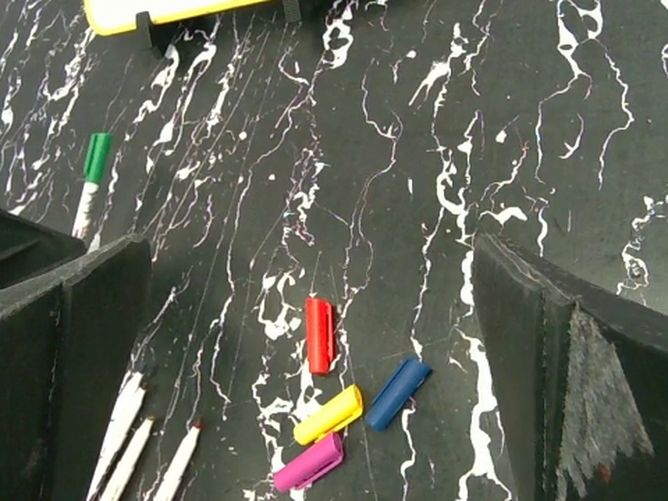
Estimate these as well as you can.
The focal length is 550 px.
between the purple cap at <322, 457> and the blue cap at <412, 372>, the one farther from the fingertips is the purple cap.
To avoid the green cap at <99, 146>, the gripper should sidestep right.
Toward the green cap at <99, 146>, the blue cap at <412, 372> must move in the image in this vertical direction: up.
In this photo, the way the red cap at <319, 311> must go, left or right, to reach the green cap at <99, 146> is left.
